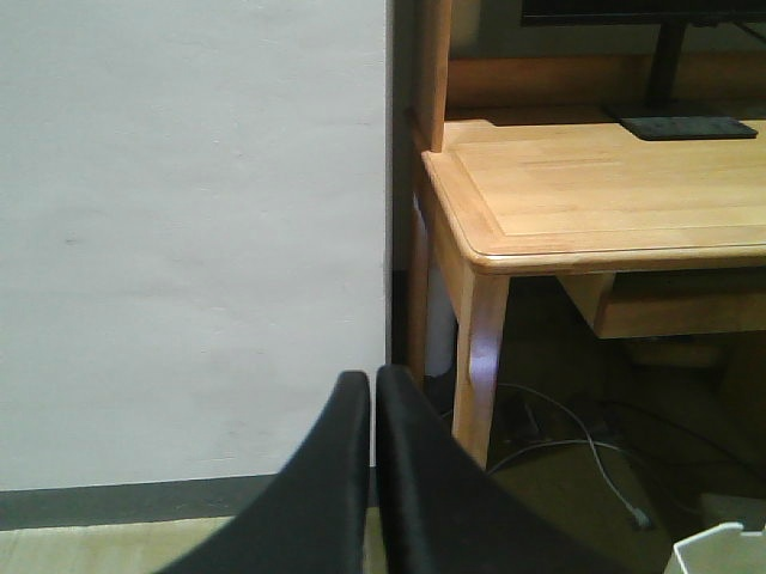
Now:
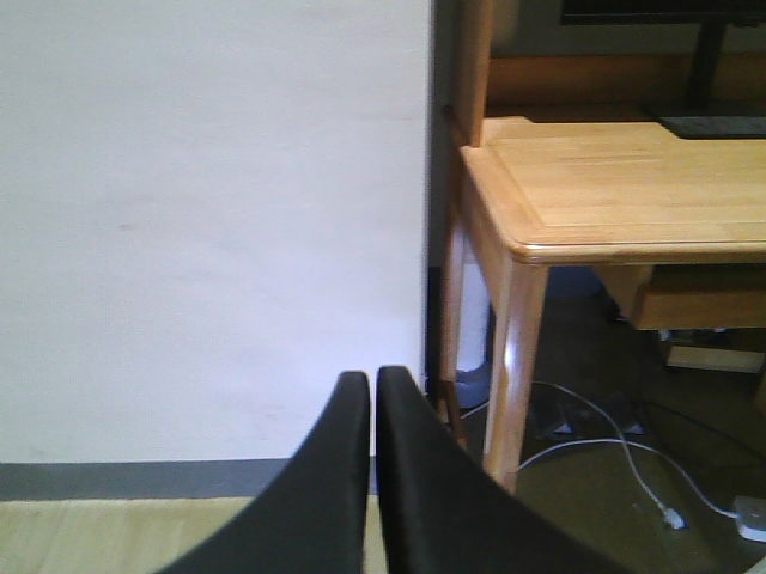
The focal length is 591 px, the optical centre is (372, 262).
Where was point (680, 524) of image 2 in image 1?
[647, 523]
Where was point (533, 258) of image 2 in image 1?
[493, 269]
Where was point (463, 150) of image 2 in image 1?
[424, 155]
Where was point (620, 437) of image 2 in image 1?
[588, 437]
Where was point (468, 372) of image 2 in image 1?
[436, 378]
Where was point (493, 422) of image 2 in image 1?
[460, 435]
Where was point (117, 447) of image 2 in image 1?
[71, 470]
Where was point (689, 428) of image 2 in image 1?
[656, 426]
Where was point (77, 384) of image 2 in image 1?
[24, 406]
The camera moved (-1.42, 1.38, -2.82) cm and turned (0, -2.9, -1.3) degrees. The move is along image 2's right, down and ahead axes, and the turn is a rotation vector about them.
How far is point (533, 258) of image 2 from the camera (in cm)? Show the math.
Same point in image 1: (493, 269)
Lens distortion: small
Corrected for the turn = (493, 269) rotated by (0, 2.9, 1.3) degrees = (524, 272)
Parallax in y = 272 - 258 = 14 px
Pixels from centre = 272 - 262 = 10 px
Depth = (focal length × move down - pixels from centre × move ahead) / parallax = (591 × 1.38 - 10 × (-2.82)) / 14 = (815.58 - (-28.2)) / 14 = 843.78 / 14 = 60.3 cm
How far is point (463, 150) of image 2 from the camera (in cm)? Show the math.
Same point in image 1: (424, 155)
Lens distortion: small
Corrected for the turn = (424, 155) rotated by (0, 2.9, 1.3) degrees = (457, 156)
Parallax in x = 457 - 463 = -6 px, too small to triangulate
Depth ≈ 85.2 cm
